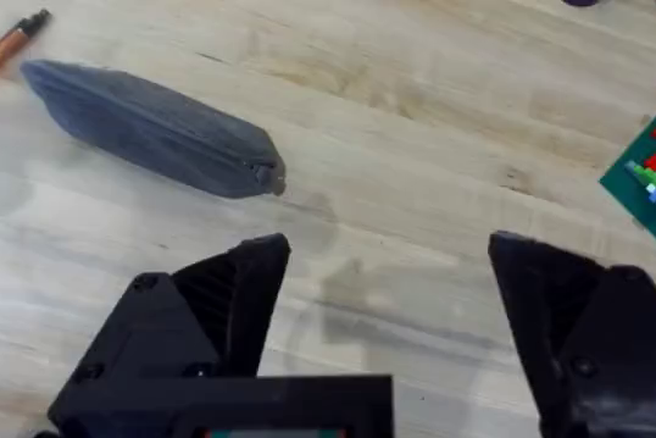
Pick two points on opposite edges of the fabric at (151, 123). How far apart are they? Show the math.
Actual size: about 7.9 cm
Edge pixels: (136, 164), (166, 88)
Size in pixels = sqrt((166 - 136)^2 + (164 - 88)^2) = 82 px
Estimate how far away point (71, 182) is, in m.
0.457
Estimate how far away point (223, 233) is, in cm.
46.8
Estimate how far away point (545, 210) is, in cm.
51.2
